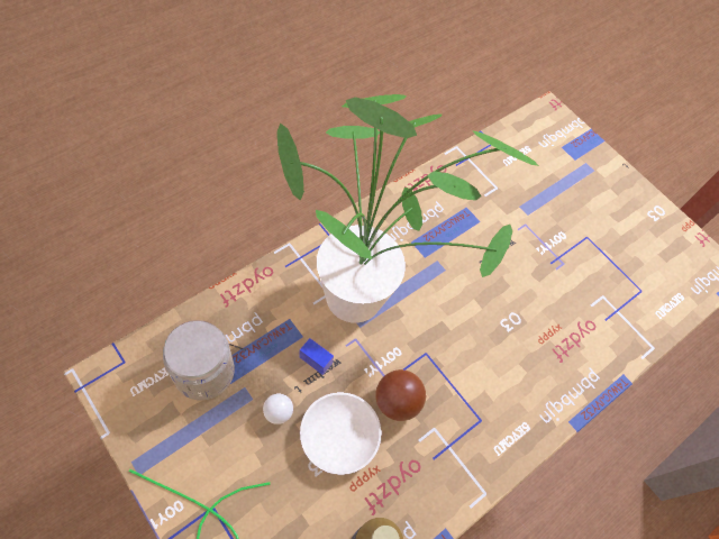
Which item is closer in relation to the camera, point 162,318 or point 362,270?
point 362,270

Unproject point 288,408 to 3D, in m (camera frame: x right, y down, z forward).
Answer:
(-0.101, 0.196, 0.862)

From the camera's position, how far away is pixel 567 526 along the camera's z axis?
1.705 m

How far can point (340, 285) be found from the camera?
871 mm

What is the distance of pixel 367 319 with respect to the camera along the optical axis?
0.974 meters

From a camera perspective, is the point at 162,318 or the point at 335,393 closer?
the point at 335,393

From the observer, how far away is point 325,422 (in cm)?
89.1

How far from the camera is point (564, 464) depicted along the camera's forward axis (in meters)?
1.785

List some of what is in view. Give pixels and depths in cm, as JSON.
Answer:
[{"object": "block", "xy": [316, 356], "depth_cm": 90.4}, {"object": "ball", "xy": [400, 395], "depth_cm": 85.1}, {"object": "jar", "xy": [198, 359], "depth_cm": 81.6}, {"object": "bowl", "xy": [340, 432], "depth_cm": 88.6}]

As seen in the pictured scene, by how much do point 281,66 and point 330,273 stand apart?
1.753 m

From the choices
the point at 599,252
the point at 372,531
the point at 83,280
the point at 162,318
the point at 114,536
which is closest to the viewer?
the point at 372,531

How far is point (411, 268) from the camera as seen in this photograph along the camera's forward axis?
1.029 m

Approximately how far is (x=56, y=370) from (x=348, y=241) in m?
1.450

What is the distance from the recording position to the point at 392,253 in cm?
90.4

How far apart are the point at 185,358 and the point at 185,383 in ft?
0.112

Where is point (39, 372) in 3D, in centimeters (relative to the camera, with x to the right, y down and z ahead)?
(-92.4, 29.7, 176.5)

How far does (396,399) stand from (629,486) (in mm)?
1261

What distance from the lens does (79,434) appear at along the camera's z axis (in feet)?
5.563
